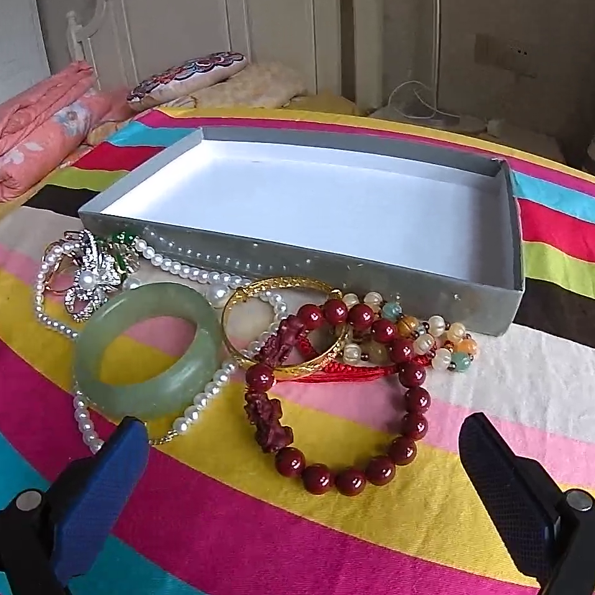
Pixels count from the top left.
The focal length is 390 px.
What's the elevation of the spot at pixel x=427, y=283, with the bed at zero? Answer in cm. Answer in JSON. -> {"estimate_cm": 2.6}
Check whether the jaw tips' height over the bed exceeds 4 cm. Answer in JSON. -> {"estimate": false}
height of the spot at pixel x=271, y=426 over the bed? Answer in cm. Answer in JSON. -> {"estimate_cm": 1.6}
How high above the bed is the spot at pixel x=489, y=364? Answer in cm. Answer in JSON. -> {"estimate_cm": 0.0}
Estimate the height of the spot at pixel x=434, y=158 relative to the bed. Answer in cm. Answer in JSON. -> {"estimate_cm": 2.0}
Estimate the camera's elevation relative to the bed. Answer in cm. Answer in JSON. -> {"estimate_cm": 14.4}
